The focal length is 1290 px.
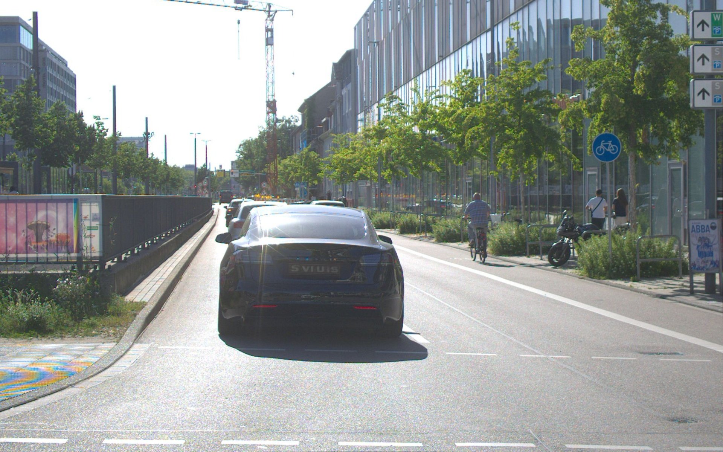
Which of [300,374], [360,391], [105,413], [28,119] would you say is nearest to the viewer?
[105,413]

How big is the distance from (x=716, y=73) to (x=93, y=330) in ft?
38.8

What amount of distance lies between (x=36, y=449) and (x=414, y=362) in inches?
206

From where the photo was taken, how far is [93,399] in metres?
9.47

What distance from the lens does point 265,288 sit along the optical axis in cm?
1257

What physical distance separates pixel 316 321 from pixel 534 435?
446 cm

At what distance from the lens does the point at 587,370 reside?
39.4 feet

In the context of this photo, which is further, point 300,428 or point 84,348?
point 84,348

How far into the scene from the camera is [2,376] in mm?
10445

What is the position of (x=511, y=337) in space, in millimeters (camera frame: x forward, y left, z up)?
(14829, -1758, -1324)

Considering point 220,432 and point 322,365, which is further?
point 322,365

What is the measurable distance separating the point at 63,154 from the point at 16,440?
57.9 m

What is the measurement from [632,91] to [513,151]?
40.3ft

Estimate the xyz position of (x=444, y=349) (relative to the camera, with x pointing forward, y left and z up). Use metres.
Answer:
(13.33, -0.89, -1.32)

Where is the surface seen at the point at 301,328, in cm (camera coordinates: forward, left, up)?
(1260, 56, -104)

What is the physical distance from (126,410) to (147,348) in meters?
3.61

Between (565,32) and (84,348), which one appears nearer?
(84,348)

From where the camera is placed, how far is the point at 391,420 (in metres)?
8.94

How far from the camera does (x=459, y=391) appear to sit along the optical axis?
1030 centimetres

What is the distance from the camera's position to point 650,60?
81.3 ft

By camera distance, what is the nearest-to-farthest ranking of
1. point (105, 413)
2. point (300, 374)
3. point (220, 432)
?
point (220, 432) → point (105, 413) → point (300, 374)

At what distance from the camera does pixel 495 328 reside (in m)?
16.2

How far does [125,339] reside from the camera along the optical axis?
1370cm
